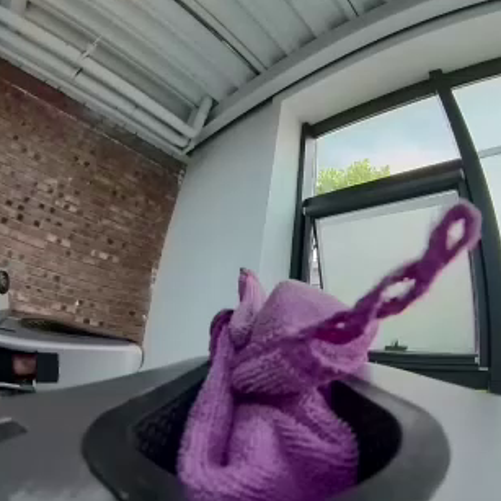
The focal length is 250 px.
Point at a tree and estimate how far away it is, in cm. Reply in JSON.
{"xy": [358, 172], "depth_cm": 144.9}
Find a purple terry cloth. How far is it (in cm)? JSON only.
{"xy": [266, 451], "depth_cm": 6.0}
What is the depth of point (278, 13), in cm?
126.6
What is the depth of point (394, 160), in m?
1.313
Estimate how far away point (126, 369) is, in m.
0.148
